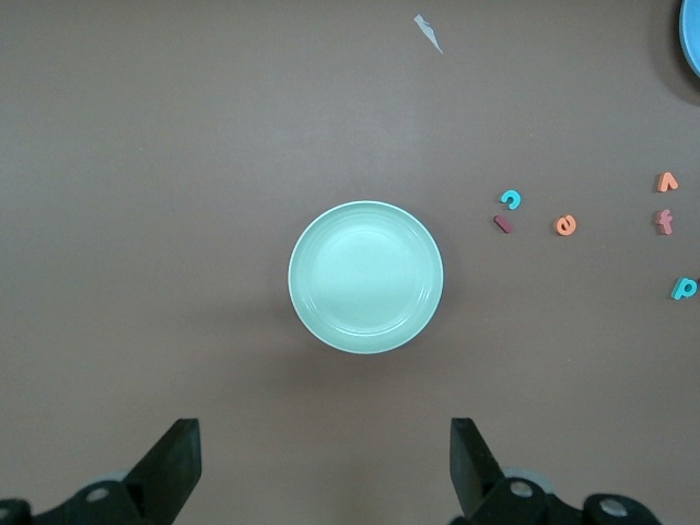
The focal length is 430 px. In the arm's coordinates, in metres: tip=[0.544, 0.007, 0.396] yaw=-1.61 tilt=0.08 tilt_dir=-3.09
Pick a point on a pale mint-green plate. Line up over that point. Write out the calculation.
Pale mint-green plate: pixel (365, 265)
Going straight down, the gripper lands at: (343, 263)
Offset right in the image ≈ 0.029 m
Offset up in the image ≈ -0.002 m
Image right, in the arm's axes = (cos(yaw), sin(yaw)) = (cos(-1.61), sin(-1.61)) = (-0.039, -0.999)
Image up, in the arm's axes = (-sin(yaw), cos(yaw)) = (0.999, -0.039)
Move = offset right × image right + offset up × image up = 0.029 × (-0.039, -0.999) + (-0.002) × (0.999, -0.039) = (-0.003, -0.029) m
New position = tip + move = (0.544, 0.007) + (-0.003, -0.029) = (0.541, -0.022) m
Length of the move = √((-0.003)² + (-0.029)²) = 0.029 m
Lined up already (within 0.02 m)? 0.029 ≥ 0.02, so no
